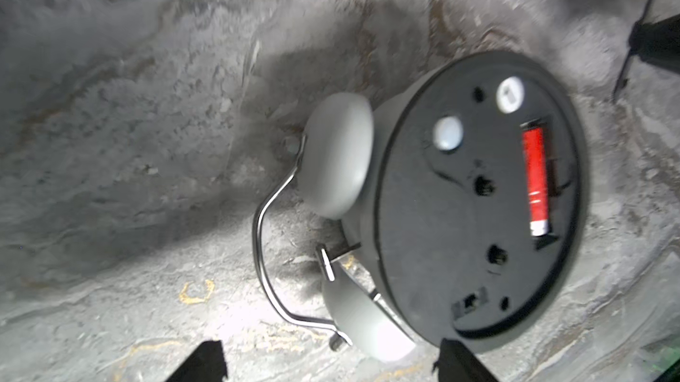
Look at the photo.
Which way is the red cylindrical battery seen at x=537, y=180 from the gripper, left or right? Right
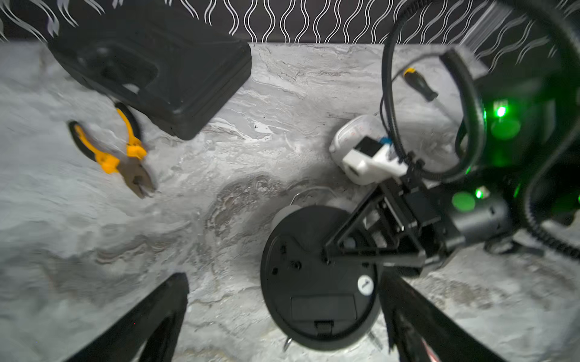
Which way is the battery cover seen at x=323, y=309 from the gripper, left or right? Right
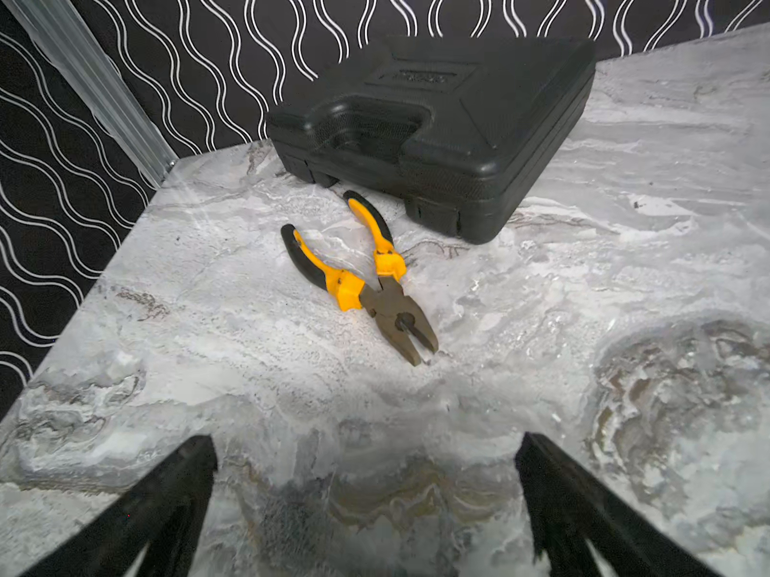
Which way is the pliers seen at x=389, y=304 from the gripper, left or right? Right
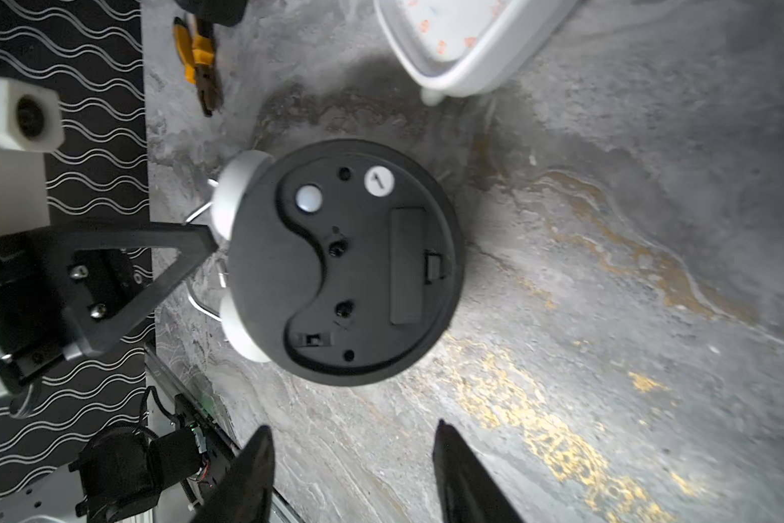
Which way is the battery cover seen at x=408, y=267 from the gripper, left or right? Right
